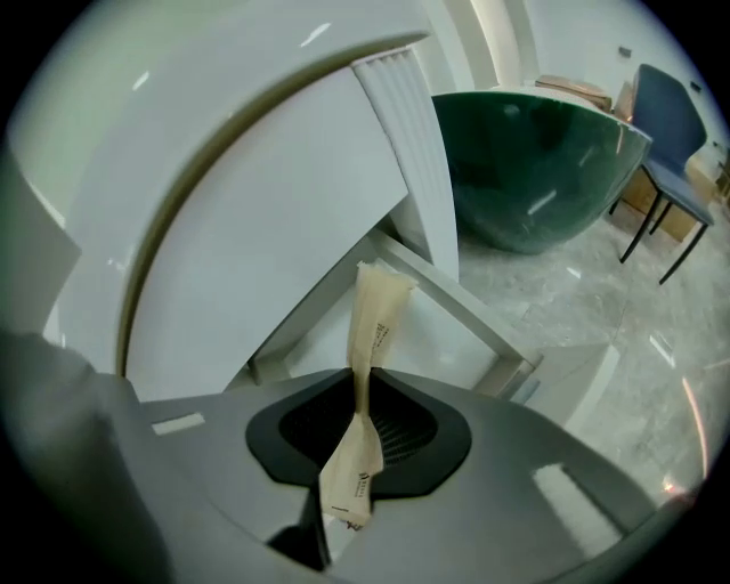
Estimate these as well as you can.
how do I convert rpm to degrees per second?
Multiply rpm by 6, since one turn is 360 degrees and a minute is 60 seconds.

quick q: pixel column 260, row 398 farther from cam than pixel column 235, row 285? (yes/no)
no

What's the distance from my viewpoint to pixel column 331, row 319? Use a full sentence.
The distance from the camera to pixel column 331, row 319 is 0.237 m.

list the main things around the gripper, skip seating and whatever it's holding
There's an open white drawer, a big dark green rounded object, brown boxes and a grey marbled floor.

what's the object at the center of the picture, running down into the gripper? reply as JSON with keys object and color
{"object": "slim paper packet", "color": "tan"}

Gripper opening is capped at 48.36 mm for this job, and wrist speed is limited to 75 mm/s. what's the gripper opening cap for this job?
48.36 mm

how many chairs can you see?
One chair

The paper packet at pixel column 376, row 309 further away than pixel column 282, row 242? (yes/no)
yes

